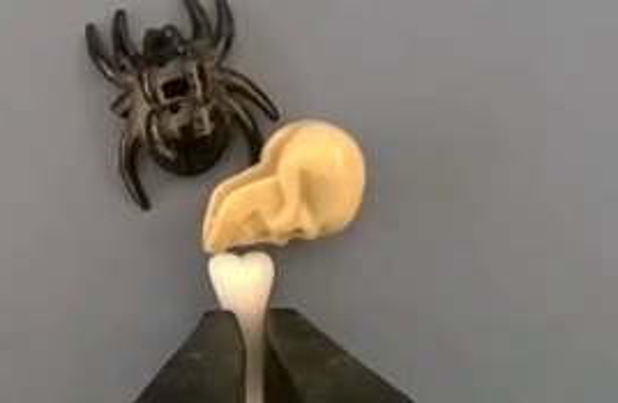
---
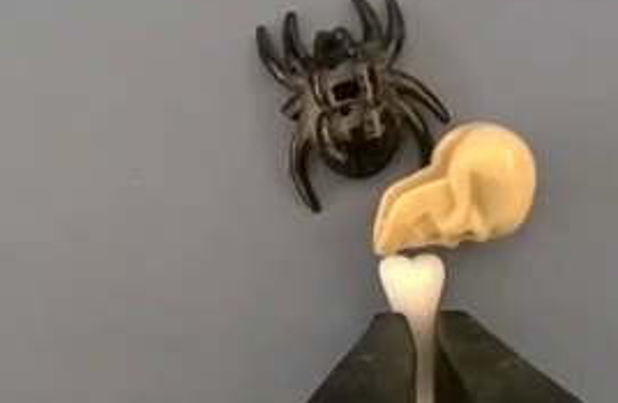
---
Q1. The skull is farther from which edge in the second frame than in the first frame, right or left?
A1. Left.

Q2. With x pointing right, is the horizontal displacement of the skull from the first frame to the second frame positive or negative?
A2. Positive.

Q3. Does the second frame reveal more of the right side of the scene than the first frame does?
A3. No.

